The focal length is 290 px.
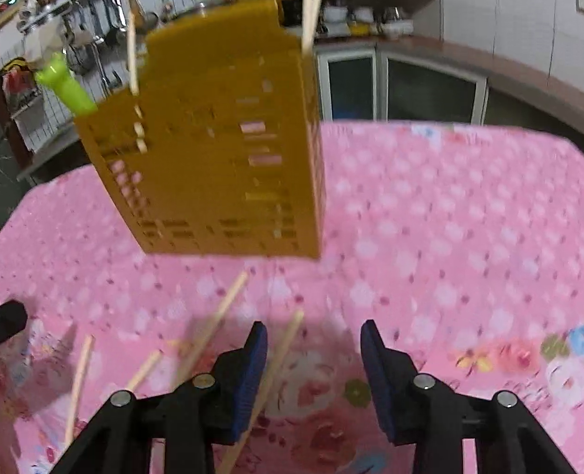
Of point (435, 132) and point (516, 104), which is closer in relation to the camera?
point (435, 132)

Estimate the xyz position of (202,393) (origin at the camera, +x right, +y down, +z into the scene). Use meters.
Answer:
(-0.026, 0.044, 0.071)

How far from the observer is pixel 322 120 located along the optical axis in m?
1.184

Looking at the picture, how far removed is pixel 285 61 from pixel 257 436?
178 millimetres

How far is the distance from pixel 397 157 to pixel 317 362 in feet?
0.725

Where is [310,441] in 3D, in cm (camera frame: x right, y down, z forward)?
(0.7, 9.8, 11.3)

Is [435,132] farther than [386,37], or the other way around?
[386,37]

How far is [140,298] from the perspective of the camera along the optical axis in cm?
19.0

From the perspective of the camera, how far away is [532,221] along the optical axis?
18.8cm

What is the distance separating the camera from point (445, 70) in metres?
0.803

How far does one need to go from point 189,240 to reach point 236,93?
0.385ft

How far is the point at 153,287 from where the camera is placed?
0.643 feet

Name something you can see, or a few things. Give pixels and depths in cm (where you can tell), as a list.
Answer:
- green-handled utensil (64, 85)
- yellow slotted utensil holder (217, 156): 15.0 cm

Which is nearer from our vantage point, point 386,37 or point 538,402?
point 538,402

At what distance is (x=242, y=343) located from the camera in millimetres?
156

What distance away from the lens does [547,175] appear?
0.233 metres

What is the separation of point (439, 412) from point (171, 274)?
196 mm

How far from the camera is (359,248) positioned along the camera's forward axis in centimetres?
19.3
